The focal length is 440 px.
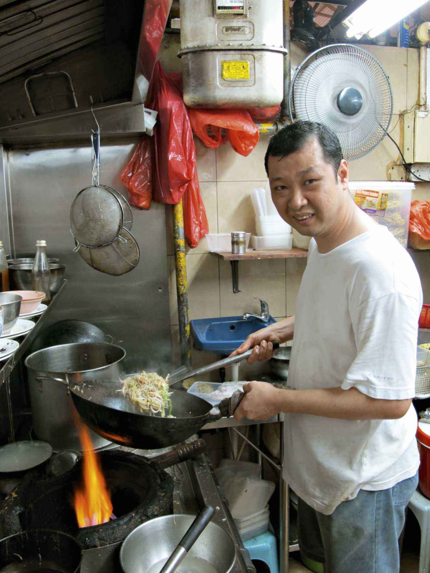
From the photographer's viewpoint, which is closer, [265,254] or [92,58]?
[92,58]

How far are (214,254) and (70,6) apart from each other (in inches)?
74.9

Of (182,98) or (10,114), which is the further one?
(182,98)

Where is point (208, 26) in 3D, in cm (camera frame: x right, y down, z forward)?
(-4, -151, 256)

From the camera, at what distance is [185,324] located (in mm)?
3010

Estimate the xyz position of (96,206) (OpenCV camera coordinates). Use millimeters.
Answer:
(-641, -433, 2379)

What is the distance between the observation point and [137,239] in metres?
3.00

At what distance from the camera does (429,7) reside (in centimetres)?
344

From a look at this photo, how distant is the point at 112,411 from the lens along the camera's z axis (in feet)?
4.39

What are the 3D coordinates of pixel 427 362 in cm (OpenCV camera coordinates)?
(131, 47, 272)

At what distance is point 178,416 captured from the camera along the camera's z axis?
68.5 inches

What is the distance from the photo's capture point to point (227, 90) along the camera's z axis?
2.63 m

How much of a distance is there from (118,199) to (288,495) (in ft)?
6.15

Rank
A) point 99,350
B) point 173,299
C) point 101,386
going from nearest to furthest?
point 101,386
point 99,350
point 173,299

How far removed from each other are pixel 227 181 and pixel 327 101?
0.87 metres

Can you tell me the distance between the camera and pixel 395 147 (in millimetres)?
3475

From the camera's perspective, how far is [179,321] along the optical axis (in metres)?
3.03

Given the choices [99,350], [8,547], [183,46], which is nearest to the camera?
[8,547]

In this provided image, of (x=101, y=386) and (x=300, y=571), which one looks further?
(x=300, y=571)

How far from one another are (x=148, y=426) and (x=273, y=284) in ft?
7.22

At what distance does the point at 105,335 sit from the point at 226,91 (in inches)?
65.5

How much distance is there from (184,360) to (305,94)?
77.9 inches

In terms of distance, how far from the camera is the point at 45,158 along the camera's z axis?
2861 mm
